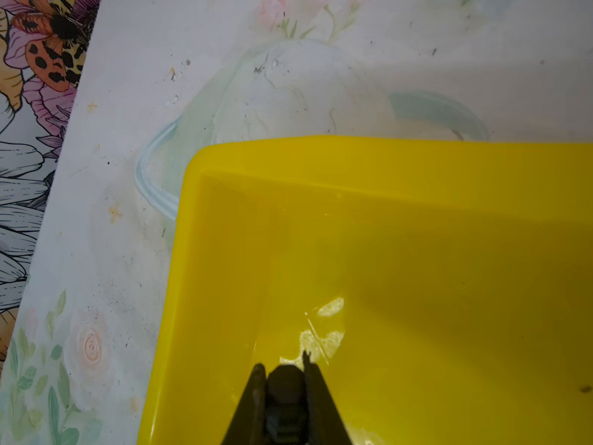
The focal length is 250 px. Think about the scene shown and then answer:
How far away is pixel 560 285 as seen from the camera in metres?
0.105

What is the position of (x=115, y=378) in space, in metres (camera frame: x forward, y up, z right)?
(0.225, -0.139, -0.173)

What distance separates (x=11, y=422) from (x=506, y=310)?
55.3 cm

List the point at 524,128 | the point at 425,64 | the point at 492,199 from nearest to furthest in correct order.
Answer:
the point at 492,199, the point at 524,128, the point at 425,64

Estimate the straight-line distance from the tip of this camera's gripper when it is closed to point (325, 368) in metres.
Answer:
0.059

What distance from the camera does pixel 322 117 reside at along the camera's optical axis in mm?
164

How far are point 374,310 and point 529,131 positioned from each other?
0.347 feet

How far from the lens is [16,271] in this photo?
35.7cm

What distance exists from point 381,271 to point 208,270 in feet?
0.289

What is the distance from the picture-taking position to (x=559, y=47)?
12.0cm

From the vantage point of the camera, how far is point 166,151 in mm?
226

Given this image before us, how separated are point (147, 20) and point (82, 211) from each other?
20.5 centimetres

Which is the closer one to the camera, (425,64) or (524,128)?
(524,128)

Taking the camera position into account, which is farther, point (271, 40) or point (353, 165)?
point (271, 40)

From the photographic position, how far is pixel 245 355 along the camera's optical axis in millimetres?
150

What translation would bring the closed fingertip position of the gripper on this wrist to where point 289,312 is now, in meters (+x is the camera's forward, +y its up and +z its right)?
(0.062, 0.002, 0.000)

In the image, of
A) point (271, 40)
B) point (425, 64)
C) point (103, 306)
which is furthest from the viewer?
point (103, 306)

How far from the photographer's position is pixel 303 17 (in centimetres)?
17.9

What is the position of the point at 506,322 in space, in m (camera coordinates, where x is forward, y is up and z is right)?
(0.111, -0.041, 0.091)

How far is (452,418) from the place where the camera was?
0.377 ft

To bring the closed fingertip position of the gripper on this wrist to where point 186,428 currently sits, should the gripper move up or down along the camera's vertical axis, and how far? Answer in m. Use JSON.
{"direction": "down", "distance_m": 0.037}

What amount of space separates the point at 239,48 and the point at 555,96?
7.71 inches

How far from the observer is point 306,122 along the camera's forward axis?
0.169m

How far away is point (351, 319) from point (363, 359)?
0.020m

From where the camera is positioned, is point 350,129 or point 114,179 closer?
point 350,129

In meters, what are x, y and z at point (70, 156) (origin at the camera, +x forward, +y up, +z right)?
(0.301, 0.077, -0.279)

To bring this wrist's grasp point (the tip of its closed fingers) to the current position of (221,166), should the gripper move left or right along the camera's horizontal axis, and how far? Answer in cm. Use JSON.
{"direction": "left", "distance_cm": 2.5}
